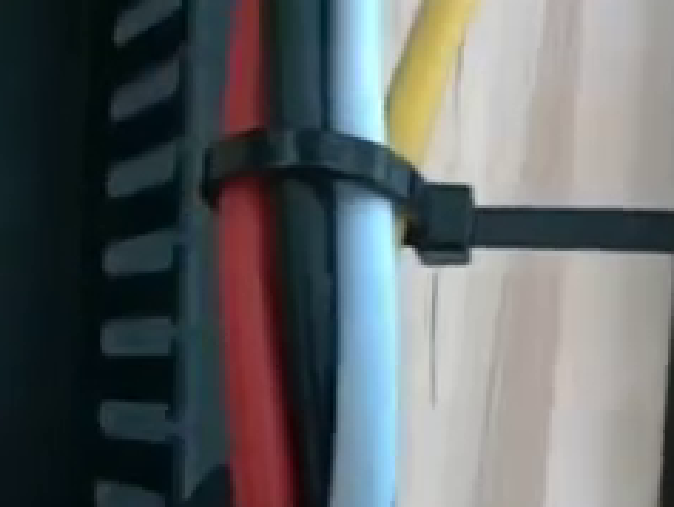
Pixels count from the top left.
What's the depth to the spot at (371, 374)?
0.071 metres

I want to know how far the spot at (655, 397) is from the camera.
0.279 metres

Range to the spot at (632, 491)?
0.270 metres

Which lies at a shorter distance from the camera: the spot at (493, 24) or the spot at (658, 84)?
The spot at (493, 24)

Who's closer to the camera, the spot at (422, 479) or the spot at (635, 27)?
The spot at (422, 479)

